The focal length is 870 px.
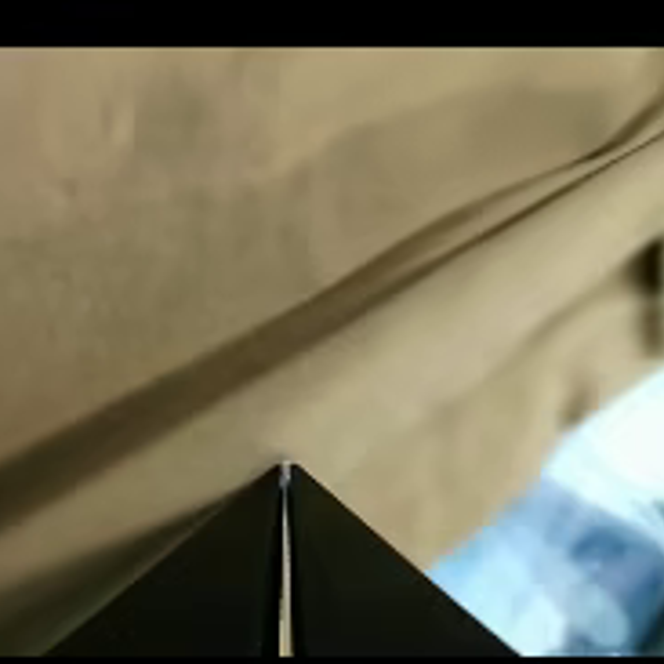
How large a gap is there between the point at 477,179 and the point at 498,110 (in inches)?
0.95

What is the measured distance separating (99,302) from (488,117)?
151mm

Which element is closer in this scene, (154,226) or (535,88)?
(154,226)

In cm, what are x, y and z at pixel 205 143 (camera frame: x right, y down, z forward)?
(-3.2, -4.7, 21.9)

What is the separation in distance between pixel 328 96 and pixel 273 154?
0.025 metres

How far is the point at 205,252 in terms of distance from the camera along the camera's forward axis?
8.84 inches

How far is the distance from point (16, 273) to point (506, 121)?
0.178m

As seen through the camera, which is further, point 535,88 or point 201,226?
point 535,88

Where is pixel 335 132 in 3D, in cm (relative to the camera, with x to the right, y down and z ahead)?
(0.1, -5.6, 24.8)

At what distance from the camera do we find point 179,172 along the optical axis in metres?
0.215

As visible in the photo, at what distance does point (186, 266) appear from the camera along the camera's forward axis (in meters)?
0.222

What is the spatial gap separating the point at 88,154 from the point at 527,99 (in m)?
0.167

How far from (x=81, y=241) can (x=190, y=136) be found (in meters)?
0.039

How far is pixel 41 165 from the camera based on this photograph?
19.0cm

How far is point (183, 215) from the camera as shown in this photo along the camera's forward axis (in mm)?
218

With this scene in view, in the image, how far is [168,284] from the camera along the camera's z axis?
219mm

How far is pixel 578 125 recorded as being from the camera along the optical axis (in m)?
0.328

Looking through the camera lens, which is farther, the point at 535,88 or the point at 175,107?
the point at 535,88

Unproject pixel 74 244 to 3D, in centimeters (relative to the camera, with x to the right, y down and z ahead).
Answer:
(-5.9, -2.0, 19.9)

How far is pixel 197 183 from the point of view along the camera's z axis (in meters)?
0.219

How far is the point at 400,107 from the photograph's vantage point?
26.4 centimetres
